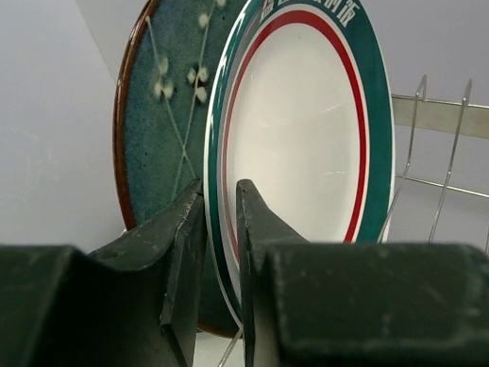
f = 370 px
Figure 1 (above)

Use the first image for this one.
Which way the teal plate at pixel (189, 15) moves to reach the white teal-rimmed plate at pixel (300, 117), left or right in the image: right.
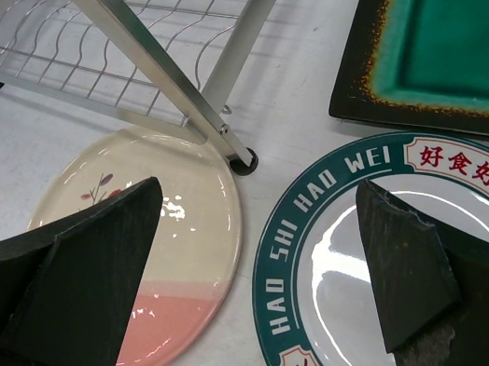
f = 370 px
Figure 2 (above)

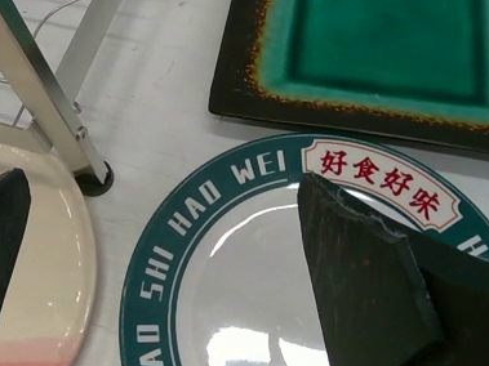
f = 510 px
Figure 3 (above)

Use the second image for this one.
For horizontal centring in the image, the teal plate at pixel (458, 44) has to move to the left.
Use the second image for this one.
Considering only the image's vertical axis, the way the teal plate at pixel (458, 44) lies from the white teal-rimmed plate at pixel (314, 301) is up.
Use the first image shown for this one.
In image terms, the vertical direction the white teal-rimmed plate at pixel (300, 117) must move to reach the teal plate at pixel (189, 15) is up.
